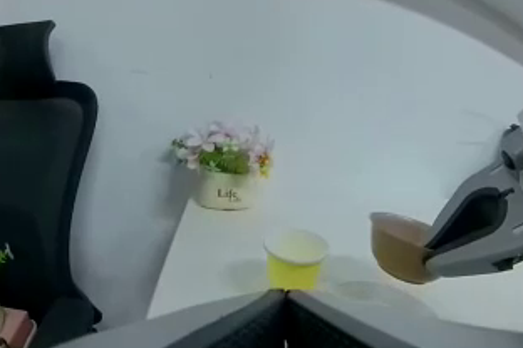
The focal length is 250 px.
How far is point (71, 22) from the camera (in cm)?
45.4
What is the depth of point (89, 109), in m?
0.451
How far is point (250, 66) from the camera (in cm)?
57.7
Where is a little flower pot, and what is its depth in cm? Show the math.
Pixel: (222, 191)
Edges: (197, 188), (255, 194)
Size in the image = sqrt((255 - 197)**2 + (194 - 188)**2) = 58 px
Actual size ~ 12.5 cm
Distance from the camera = focal length * actual size / size in the image = 250 * 12.5 / 58 = 53.9 cm
